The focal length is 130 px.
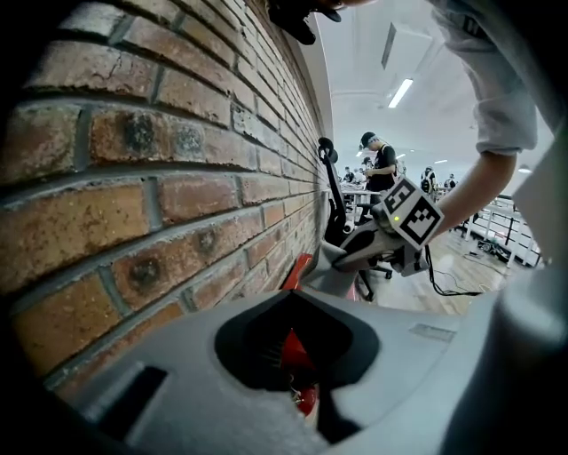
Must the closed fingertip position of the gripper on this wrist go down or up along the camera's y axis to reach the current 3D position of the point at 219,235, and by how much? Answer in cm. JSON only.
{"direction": "up", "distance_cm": 3.9}

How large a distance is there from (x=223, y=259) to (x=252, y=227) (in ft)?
0.277

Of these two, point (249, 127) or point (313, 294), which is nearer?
point (313, 294)

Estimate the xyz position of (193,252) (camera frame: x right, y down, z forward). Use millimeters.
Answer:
(-105, 31, 133)

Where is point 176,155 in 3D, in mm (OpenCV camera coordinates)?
(-110, -70, 103)

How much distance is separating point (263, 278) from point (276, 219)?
150 millimetres

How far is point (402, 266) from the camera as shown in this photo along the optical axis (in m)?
0.170

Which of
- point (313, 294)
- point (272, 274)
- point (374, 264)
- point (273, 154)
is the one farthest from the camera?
point (272, 274)

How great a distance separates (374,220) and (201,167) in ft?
0.936

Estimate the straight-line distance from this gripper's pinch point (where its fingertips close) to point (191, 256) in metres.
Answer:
0.117

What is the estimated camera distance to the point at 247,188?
22.2cm

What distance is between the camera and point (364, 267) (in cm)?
20.8

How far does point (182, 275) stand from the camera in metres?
0.118

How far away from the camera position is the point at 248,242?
233 mm

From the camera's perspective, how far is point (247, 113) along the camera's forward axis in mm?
194

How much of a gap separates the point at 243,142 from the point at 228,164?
0.192ft

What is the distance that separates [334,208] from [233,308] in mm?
1057

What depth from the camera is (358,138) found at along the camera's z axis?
10.367 feet

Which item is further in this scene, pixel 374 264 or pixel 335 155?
pixel 335 155

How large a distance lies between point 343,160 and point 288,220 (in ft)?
13.931

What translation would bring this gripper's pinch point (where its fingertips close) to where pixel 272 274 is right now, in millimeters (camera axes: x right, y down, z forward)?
(-45, 72, 224)

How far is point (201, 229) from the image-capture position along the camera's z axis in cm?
14.2

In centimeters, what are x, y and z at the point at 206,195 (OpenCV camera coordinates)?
(-9.7, -3.7, 14.6)

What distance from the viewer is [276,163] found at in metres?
0.325

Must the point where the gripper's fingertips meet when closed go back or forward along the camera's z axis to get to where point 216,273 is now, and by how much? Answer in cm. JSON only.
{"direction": "forward", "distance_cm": 5.4}

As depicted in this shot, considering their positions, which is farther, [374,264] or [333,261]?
[333,261]

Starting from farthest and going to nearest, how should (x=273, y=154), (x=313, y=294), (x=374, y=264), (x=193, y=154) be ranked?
(x=273, y=154) > (x=374, y=264) > (x=193, y=154) > (x=313, y=294)
